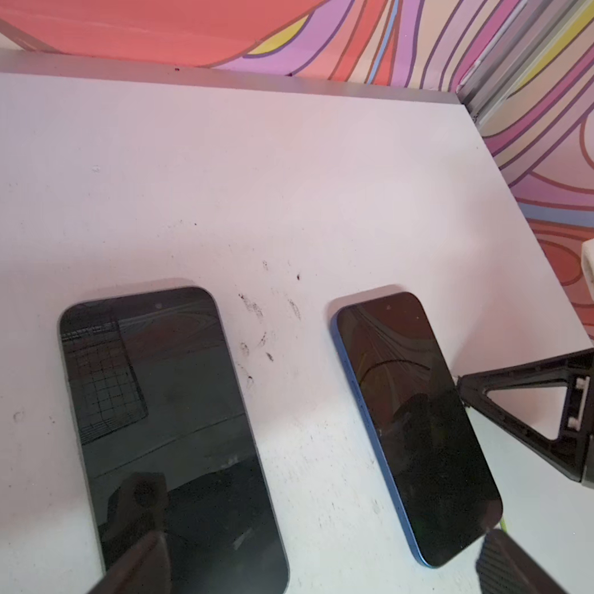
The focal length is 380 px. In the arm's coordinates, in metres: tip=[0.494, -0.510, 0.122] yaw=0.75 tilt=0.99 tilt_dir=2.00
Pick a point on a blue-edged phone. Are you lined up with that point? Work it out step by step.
Blue-edged phone: at (432, 461)
Where the gripper would land if lowered vertically: (228, 546)
Offset right in the image ~ 0.118 m
Offset up in the image ~ 0.042 m
Image right, in the arm's axes = (cos(yaw), sin(yaw)) = (cos(0.75), sin(0.75)) = (0.732, 0.682)
Image up, in the arm's axes = (-sin(yaw), cos(yaw)) = (-0.682, 0.732)
Move = offset right * image right + offset up * image up = 0.118 * (0.732, 0.682) + 0.042 * (-0.682, 0.732) = (0.058, 0.111) m
Goal = tip + move = (0.494, -0.510) + (0.058, 0.111) = (0.552, -0.399) m
Distance to move = sqrt(0.058**2 + 0.111**2) = 0.125 m
Lined up (within 0.02 m)? 0.125 >= 0.02, so no
